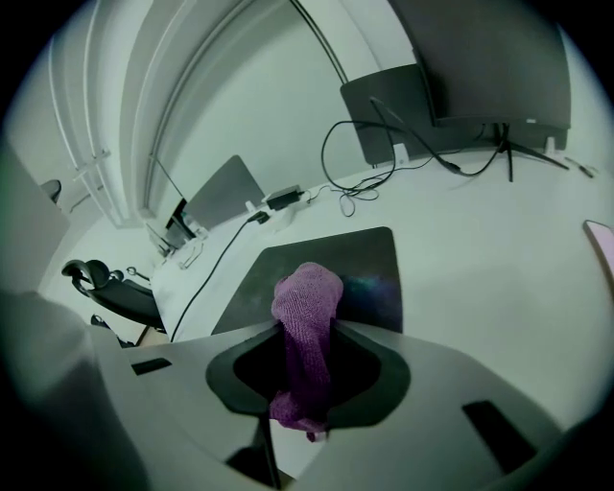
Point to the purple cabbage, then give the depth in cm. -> This photo doesn't show any purple cabbage.
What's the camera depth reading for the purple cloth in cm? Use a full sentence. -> The purple cloth lies at roughly 9.0 cm from the camera.
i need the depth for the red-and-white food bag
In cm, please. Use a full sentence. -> I can't answer that: there isn't a red-and-white food bag in the photo.
